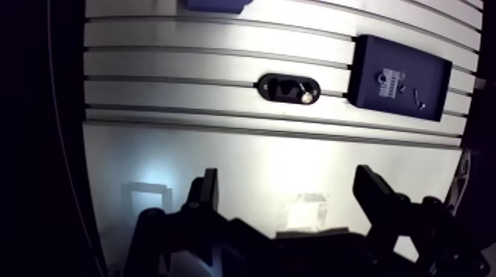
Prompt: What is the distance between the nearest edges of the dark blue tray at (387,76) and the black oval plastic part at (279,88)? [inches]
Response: 2.0

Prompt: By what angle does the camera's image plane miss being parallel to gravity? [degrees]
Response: 72

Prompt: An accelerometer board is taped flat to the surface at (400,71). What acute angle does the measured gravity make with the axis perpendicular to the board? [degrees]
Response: 2

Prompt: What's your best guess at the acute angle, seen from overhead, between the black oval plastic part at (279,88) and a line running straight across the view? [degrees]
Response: 6

